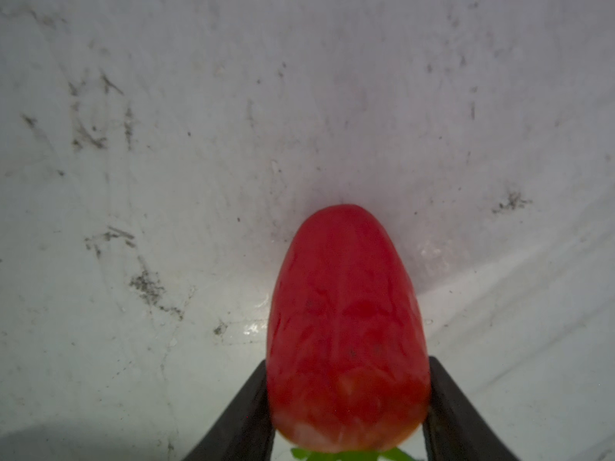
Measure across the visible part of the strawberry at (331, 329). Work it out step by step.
Physical span ≈ 4.8 cm
Endpoints: (267, 333), (422, 325)
Span in pixels = √((422 - 267)² + (333 - 325)²) = 155 px
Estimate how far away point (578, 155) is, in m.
0.092
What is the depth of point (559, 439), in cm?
14.6
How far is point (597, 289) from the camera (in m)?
0.111
